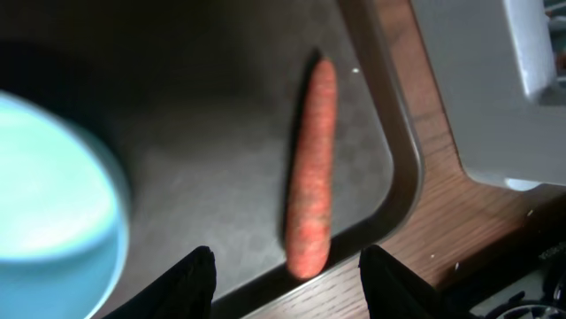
Operator: Quick one: fingertip distance to the orange carrot at x=307, y=240, in centimeters?
Robot: 7.2 cm
Operator: How far is the black tray at x=175, y=74 displaced sideways from the gripper fingers, in centimeters?
Robot: left by 6.0 cm
Operator: find the forward offset of the black tray at x=175, y=74 from the fingertips along the gripper's axis
Measure in centimeters.
Robot: 9.2 cm
